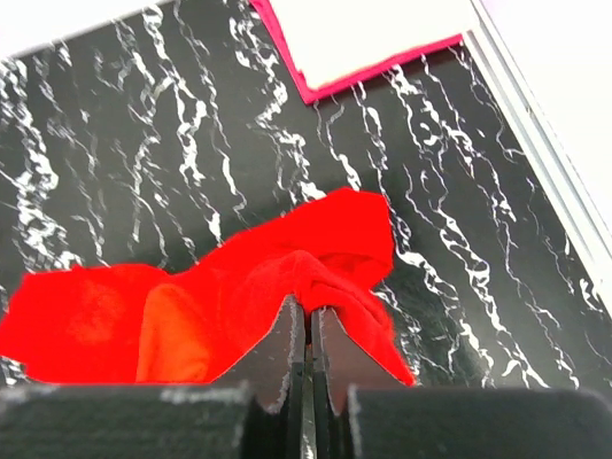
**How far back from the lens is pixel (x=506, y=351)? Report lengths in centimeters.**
48.4cm

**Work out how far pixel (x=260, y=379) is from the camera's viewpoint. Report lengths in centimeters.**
8.3cm

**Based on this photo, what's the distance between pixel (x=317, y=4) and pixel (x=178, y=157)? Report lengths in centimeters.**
26.4cm

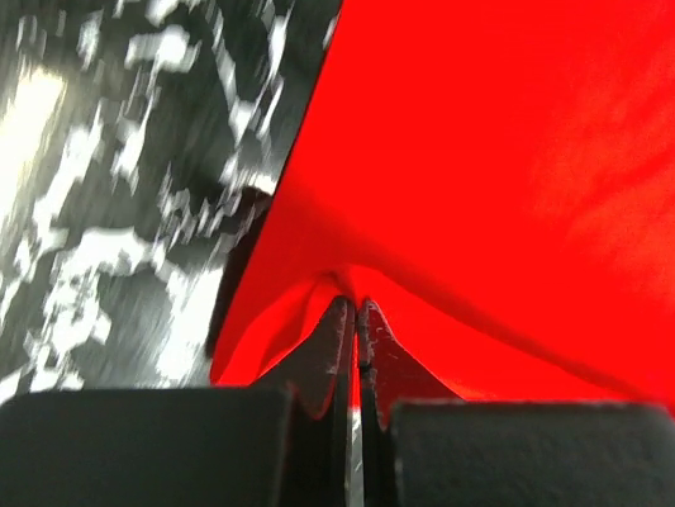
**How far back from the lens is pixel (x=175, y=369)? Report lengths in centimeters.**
21.2cm

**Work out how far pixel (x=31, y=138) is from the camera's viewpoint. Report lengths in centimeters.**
17.4cm

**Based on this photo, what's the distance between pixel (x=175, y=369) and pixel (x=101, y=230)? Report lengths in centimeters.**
6.5cm

